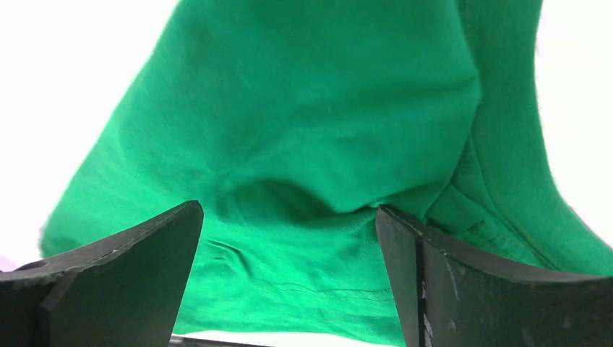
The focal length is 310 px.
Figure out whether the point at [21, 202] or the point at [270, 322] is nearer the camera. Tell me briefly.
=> I'd say the point at [270, 322].
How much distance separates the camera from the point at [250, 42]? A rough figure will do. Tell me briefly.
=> Looks like 12 cm.
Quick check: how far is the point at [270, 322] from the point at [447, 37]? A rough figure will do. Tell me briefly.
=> Roughly 27 cm.
